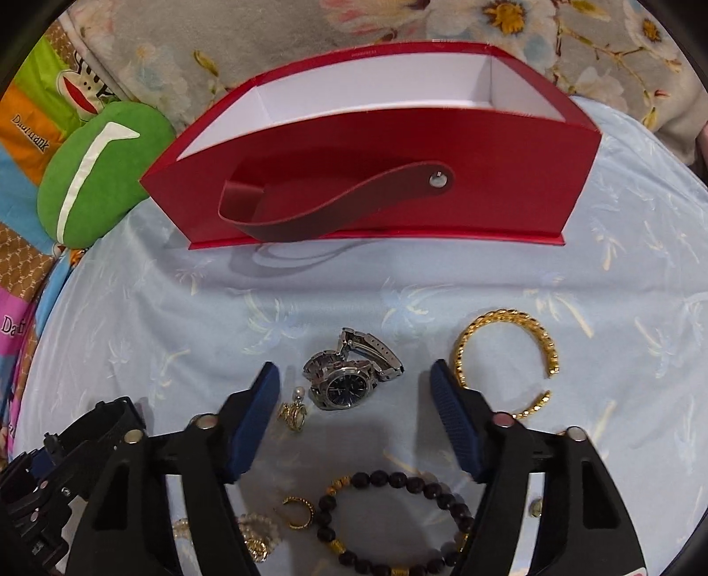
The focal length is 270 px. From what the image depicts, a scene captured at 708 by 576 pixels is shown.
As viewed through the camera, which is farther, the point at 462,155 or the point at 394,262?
the point at 394,262

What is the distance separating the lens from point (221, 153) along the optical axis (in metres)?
0.138

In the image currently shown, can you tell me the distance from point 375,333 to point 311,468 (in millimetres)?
77

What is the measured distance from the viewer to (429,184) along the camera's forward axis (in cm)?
14.1

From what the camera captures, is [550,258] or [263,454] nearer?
[263,454]

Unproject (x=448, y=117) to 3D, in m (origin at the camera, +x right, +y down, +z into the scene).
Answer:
(0.044, -0.085, 0.104)

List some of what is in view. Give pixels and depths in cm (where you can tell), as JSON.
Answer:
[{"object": "steel watch", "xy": [350, 377], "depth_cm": 12.0}, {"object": "box", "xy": [376, 177], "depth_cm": 13.3}, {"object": "bangle", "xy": [509, 359]}]

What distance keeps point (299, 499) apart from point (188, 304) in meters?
0.159

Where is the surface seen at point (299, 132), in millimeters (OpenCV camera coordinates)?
(-30, -87, 124)

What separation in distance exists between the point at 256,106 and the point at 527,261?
37.8 cm

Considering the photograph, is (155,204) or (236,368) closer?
(236,368)

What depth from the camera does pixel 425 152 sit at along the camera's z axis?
0.125 meters

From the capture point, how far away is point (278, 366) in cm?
14.4

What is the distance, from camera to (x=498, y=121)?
98mm

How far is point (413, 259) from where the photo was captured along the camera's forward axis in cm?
16.9

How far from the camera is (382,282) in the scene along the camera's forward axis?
0.531 feet

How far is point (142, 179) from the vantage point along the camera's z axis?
15.6 cm

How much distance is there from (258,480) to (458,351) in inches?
4.74
